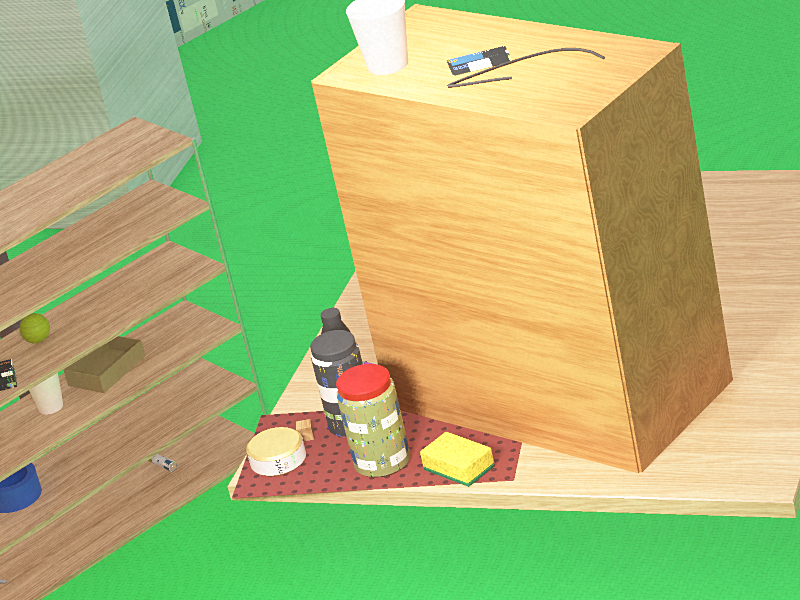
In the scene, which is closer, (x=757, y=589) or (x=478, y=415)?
(x=478, y=415)

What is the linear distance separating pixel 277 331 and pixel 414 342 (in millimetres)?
1814

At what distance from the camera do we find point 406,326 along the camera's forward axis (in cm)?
395.7

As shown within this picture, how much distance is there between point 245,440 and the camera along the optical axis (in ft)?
17.705

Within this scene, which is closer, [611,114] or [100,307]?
[611,114]

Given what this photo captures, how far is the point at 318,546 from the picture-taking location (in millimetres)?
5057

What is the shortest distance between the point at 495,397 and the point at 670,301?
30.8cm

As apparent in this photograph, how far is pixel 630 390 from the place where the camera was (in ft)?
12.293

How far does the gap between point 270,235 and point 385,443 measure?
2.276 meters

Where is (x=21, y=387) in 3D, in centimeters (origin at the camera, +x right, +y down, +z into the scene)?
(-69.1, 16.0, 491.9)

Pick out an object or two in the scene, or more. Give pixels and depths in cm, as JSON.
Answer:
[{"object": "cube", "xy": [305, 429], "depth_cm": 403.7}, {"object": "card", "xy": [478, 60], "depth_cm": 375.9}]

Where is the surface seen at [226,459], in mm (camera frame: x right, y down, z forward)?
(-345, 317, 5351)

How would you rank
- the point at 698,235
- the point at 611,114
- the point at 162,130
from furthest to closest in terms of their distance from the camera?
the point at 162,130 > the point at 698,235 > the point at 611,114

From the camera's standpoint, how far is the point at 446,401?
3991 mm

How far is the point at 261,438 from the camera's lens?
4.013m

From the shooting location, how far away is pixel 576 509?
380.9 centimetres

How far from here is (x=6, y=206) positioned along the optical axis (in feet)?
16.180

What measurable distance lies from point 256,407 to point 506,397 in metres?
1.675
